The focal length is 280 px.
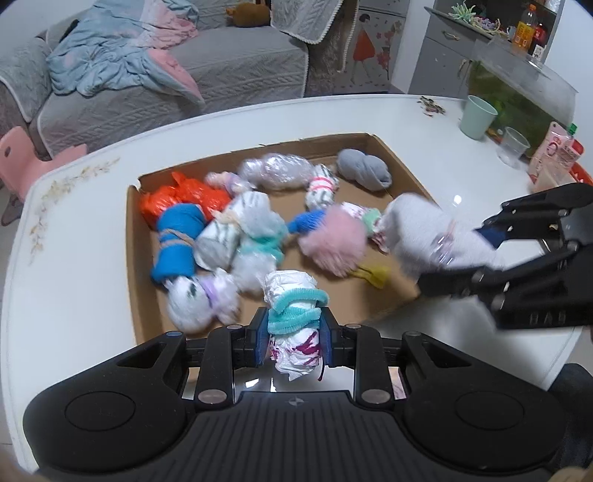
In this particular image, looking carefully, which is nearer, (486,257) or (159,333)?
(486,257)

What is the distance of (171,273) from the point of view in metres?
0.23

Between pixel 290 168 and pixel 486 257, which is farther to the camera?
pixel 290 168

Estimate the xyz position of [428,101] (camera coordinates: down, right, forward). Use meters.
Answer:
(-0.374, 0.335, 0.566)

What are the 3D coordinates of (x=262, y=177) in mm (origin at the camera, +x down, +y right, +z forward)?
(-85, -40, 314)

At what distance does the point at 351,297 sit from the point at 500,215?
161 millimetres

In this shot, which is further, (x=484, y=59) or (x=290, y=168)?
(x=484, y=59)

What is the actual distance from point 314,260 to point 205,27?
1.51 metres

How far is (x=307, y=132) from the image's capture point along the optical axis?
1.392 feet

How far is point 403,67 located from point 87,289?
1801 mm

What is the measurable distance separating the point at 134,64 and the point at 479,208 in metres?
1.15

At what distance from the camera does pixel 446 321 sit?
26.1 centimetres

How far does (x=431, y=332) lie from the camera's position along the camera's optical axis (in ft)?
0.83

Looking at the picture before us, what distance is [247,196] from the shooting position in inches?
11.23

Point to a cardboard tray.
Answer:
[395, 176]

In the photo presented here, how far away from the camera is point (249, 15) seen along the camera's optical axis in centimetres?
101.4

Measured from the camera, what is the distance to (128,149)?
0.38 meters

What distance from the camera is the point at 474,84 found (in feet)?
1.59
